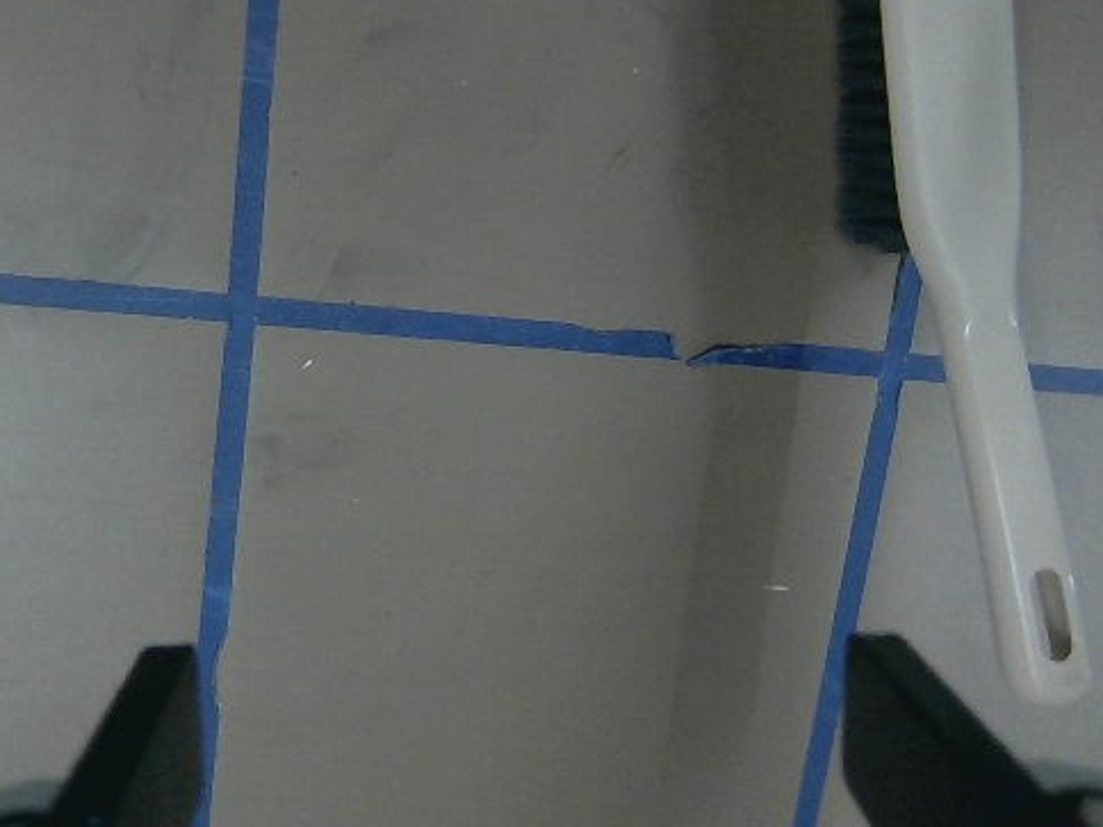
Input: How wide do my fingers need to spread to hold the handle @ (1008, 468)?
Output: 0.024m
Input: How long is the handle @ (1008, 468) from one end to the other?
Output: 0.116m
